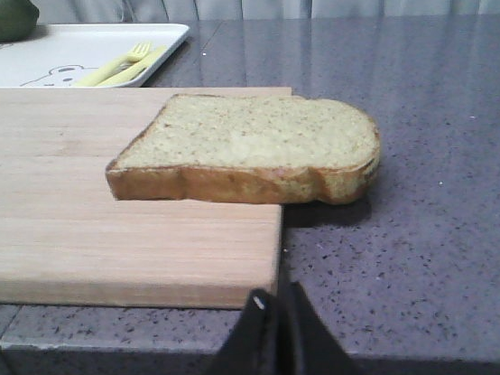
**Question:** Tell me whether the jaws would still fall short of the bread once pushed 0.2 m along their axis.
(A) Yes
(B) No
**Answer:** B

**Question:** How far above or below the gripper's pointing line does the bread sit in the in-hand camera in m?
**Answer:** 0.01 m up

